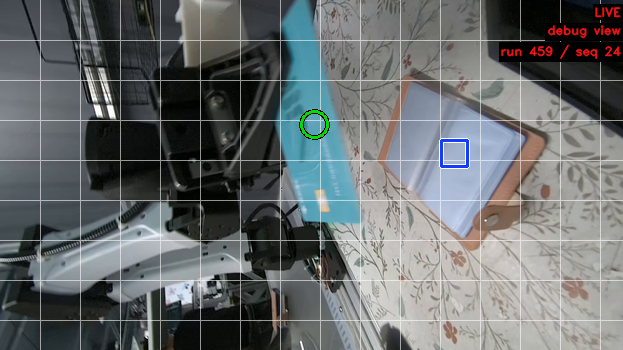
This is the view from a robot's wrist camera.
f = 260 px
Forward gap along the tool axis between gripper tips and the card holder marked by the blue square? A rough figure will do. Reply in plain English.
Approx. 17 centimetres.
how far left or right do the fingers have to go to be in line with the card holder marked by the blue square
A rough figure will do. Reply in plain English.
I'd say 10 centimetres to the right.
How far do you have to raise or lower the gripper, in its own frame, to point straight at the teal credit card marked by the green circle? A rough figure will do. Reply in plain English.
A correction of 6 centimetres up.
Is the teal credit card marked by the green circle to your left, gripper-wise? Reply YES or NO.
YES
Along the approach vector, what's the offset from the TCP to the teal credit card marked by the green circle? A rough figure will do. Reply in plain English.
5 centimetres ahead.
